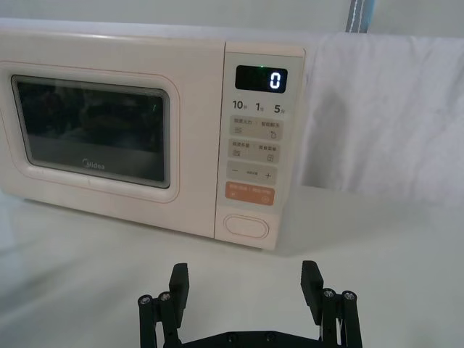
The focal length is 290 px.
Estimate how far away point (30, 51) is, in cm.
34.3
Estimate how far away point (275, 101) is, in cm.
30.2
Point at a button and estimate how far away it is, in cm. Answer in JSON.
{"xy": [254, 228], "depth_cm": 36.3}
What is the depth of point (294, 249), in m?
0.398
